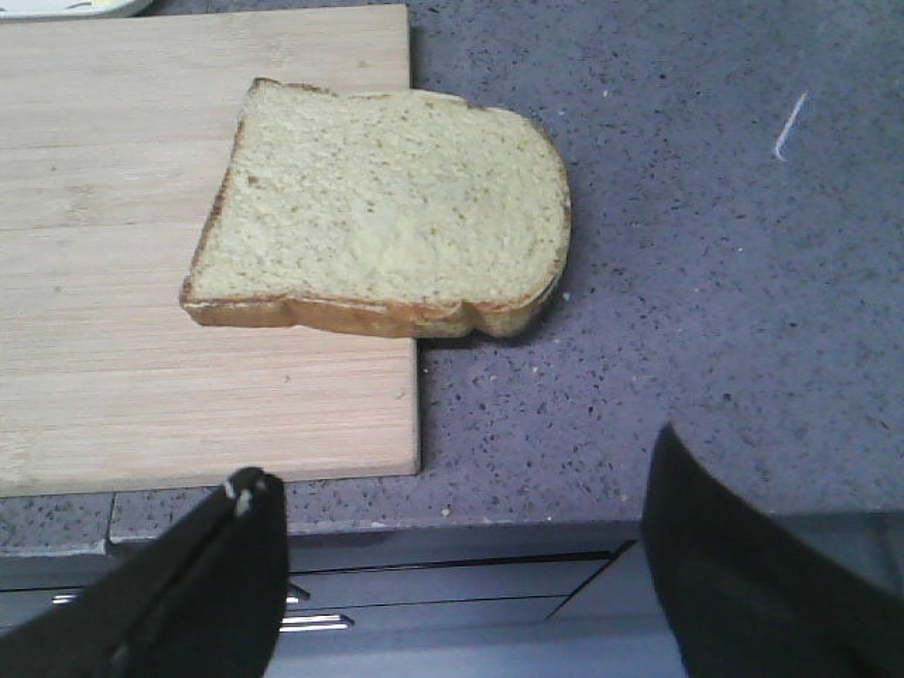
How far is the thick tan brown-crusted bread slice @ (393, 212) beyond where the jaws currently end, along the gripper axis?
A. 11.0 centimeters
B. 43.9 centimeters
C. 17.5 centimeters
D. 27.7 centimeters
C
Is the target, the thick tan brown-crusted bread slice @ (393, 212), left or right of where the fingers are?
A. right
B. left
B
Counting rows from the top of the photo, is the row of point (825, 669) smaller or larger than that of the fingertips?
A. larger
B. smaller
A
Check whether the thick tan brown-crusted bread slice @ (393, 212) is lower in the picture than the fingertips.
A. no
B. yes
A
